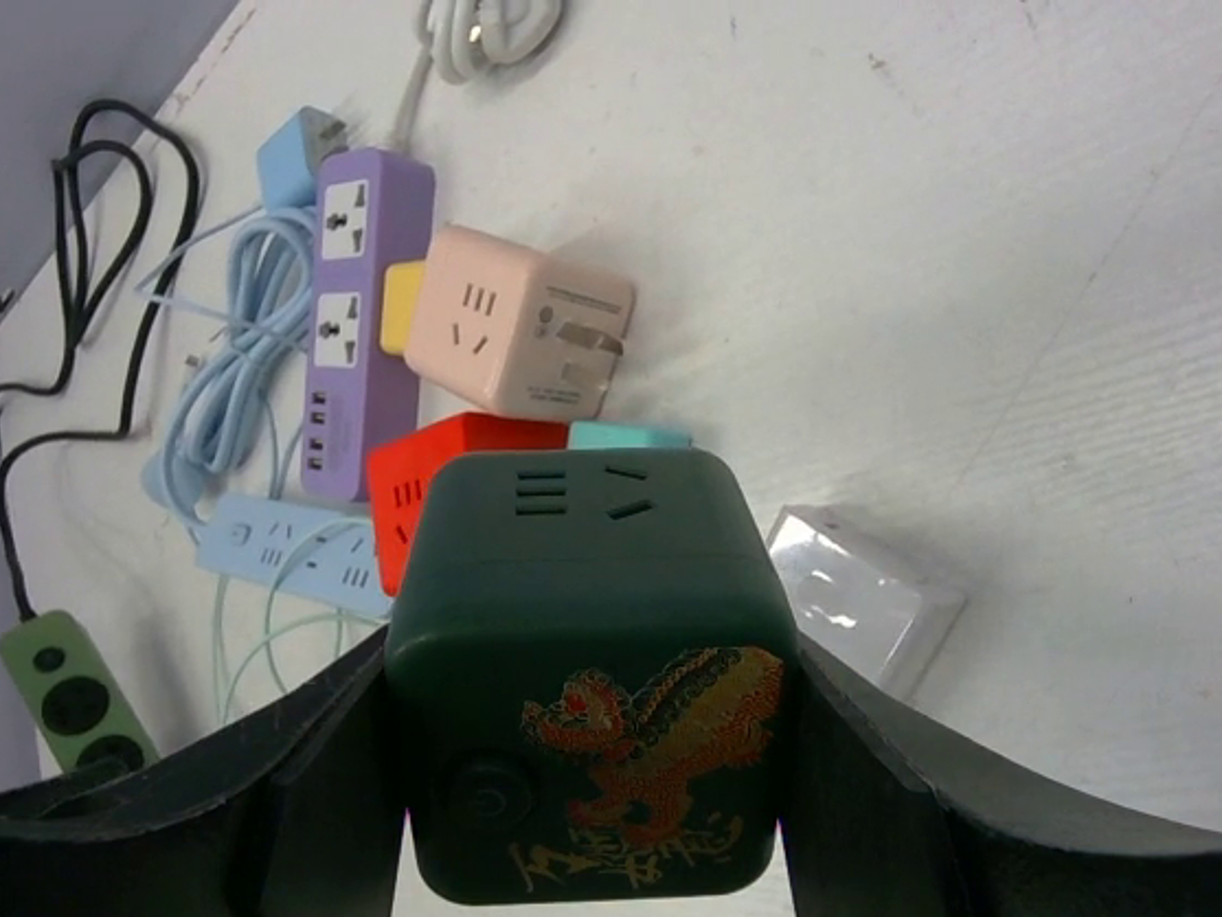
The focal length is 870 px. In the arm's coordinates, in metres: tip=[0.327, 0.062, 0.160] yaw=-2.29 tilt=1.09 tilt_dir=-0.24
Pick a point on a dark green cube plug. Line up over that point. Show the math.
Dark green cube plug: pixel (593, 637)
Where the gripper would land: (878, 615)
Error right in the picture: about 0.027 m (measured parallel to the ground, though from here the point appears left of the landing spot)
Error up in the picture: about 0.005 m (measured parallel to the ground, though from here the point appears below the landing spot)
Picture right, in the arm's axes = (cos(yaw), sin(yaw)) = (cos(-2.29), sin(-2.29)) = (-0.659, -0.752)
Picture up, in the arm's axes = (-sin(yaw), cos(yaw)) = (0.752, -0.659)
Move = error right * picture right + error up * picture up = 0.027 * (-0.659, -0.752) + 0.005 * (0.752, -0.659) = (-0.014, -0.024) m
New position = tip + move = (0.327, 0.062) + (-0.014, -0.024) = (0.313, 0.038) m
Length of the move = sqrt((-0.014)^2 + (-0.024)^2) = 0.028 m
Lined up before moving (within 0.02 m)? 0.028 >= 0.02, so no
